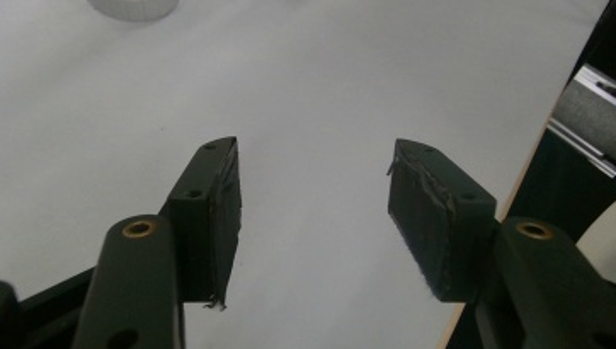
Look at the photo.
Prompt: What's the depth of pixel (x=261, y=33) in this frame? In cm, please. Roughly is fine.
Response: Roughly 25 cm.

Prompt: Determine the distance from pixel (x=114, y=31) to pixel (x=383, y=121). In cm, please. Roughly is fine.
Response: Around 18 cm.

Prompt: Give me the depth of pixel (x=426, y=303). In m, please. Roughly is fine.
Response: Maybe 0.19 m.

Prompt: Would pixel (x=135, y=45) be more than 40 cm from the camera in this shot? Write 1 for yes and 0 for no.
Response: 0

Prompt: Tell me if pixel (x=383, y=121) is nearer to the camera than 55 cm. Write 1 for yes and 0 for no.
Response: 1

